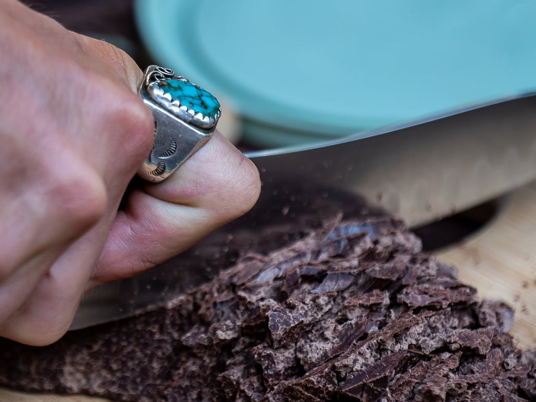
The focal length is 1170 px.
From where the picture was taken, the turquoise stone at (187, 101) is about 29 cm away.
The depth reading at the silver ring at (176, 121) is 28 cm.
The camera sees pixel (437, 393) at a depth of 28 cm.
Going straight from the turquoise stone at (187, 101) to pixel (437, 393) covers 9 cm.
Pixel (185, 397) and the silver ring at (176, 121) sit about 8 cm from each other.
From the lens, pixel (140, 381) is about 32 cm away.
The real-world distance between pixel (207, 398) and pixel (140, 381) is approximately 2 cm.
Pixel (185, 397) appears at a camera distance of 31 cm.
